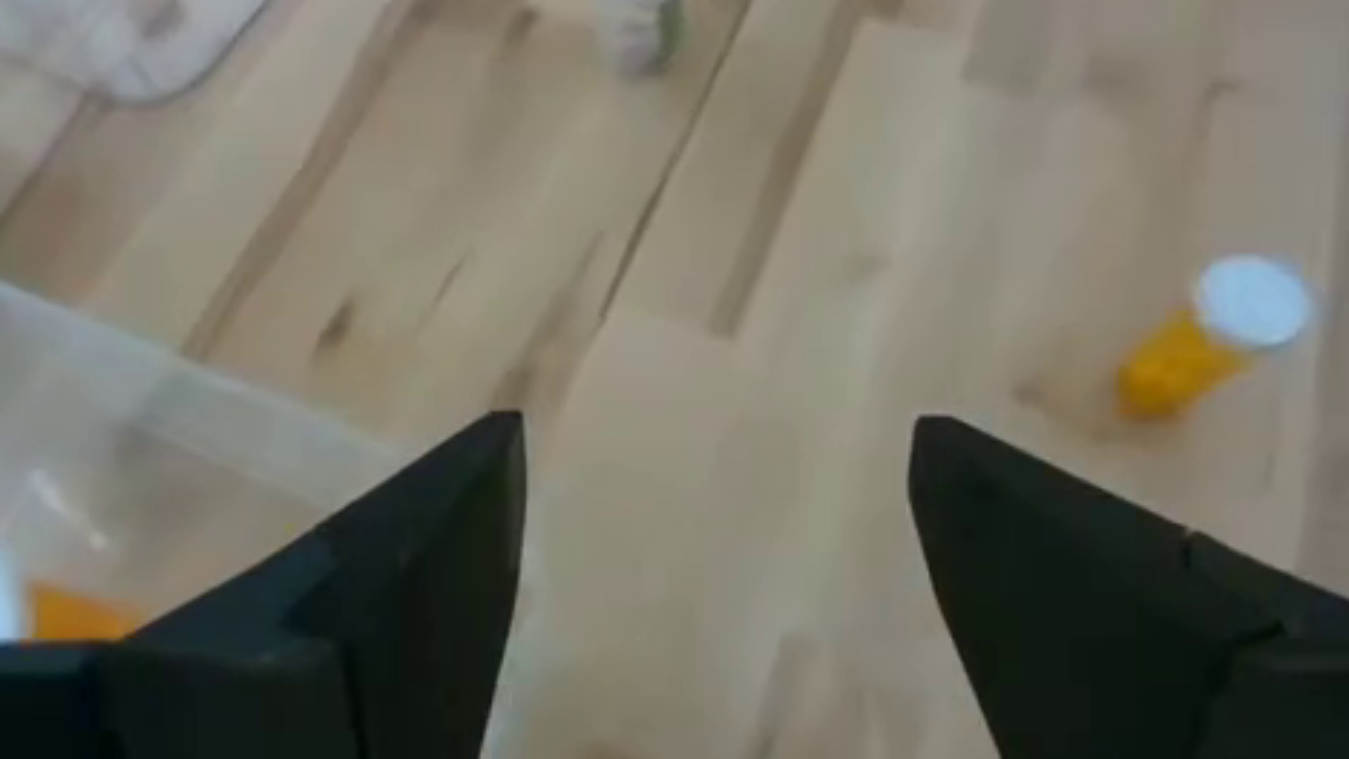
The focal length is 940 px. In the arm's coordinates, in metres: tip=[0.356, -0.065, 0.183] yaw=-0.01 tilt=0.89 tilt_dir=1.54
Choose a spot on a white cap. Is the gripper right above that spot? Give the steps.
White cap: at (1252, 300)
Going straight down, the gripper lands at: (660, 681)
Error right in the image ~ 0.152 m
Error up in the image ~ 0.082 m
Image right, in the arm's axes = (cos(yaw), sin(yaw)) = (cos(-0.01), sin(-0.01)) = (1.000, -0.010)
Image up, in the arm's axes = (-sin(yaw), cos(yaw)) = (0.010, 1.000)
Move = error right * image right + error up * image up = 0.152 * (1.000, -0.010) + 0.082 * (0.010, 1.000) = (0.153, 0.080) m
New position = tip + move = (0.356, -0.065) + (0.153, 0.080) = (0.509, 0.015) m
Distance to move = sqrt(0.153**2 + 0.080**2) = 0.173 m
Lined up (within 0.02 m)? 0.173 >= 0.02, so no
